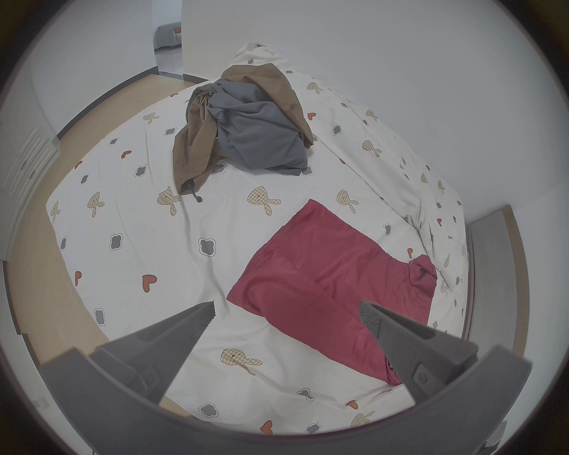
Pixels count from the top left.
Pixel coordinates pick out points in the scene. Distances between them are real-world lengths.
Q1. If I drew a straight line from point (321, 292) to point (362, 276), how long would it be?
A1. about 13.6 centimeters

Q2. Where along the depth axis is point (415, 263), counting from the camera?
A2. about 40.4 centimeters

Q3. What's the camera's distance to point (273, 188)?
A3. about 41.5 centimeters

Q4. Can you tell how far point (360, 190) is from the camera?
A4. about 50.3 centimeters

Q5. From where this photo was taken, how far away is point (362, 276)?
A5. about 37.0 centimeters

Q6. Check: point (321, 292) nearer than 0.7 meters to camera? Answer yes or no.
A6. yes

